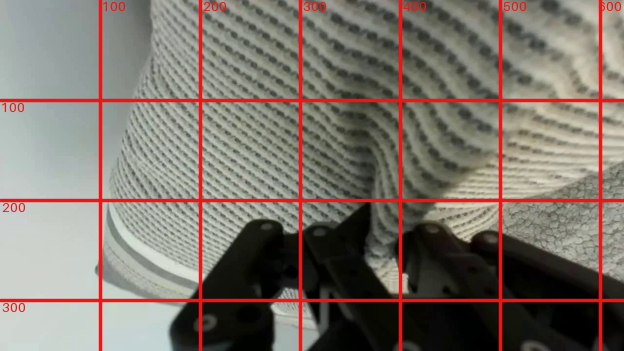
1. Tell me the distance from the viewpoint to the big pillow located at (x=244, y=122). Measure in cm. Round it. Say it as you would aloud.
Sixteen centimetres
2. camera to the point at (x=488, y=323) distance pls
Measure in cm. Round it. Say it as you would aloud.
Eight centimetres
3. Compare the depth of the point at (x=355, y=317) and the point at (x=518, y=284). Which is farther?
The point at (x=518, y=284)
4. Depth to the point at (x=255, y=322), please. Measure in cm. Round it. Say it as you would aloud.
Nine centimetres
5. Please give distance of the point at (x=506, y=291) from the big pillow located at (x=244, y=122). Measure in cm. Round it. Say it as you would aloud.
Twelve centimetres
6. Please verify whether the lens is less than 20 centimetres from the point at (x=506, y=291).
Yep
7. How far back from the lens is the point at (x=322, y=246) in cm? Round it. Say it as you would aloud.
Twelve centimetres
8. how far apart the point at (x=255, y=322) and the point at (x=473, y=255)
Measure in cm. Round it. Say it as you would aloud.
Six centimetres
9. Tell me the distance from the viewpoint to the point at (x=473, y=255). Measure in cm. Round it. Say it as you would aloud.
Ten centimetres
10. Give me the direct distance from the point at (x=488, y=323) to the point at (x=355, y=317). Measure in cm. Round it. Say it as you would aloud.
Three centimetres
